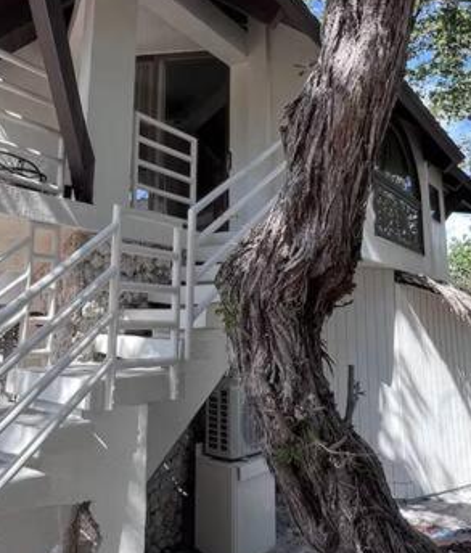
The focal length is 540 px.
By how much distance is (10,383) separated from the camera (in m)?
4.90

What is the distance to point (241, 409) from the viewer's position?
585 cm

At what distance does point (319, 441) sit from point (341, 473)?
267 mm

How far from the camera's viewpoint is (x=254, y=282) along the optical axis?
11.2 ft

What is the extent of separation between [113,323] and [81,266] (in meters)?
1.71

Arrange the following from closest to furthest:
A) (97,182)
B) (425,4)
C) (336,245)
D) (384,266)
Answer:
(336,245)
(97,182)
(384,266)
(425,4)

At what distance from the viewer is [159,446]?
160 inches

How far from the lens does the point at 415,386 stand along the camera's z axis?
8.62 metres

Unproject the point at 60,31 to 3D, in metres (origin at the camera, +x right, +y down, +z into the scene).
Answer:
(-1.36, -1.91, 3.94)

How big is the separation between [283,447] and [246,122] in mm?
4215

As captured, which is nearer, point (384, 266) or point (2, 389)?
point (2, 389)

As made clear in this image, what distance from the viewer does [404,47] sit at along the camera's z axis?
3.09 m

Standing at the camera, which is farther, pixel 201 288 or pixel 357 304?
pixel 357 304

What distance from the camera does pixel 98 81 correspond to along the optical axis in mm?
4823

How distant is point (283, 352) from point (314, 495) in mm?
943

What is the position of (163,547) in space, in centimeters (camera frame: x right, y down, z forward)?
(-77, 273, 584)

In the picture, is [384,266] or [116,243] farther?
[384,266]

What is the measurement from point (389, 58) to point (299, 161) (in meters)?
0.74

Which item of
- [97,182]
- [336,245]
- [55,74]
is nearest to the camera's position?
[336,245]

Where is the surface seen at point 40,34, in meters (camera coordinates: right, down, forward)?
(-1.49, -1.86, 3.88)

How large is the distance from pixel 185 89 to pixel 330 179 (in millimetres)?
5487

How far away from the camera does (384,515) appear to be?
370 centimetres

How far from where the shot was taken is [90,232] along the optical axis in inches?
186
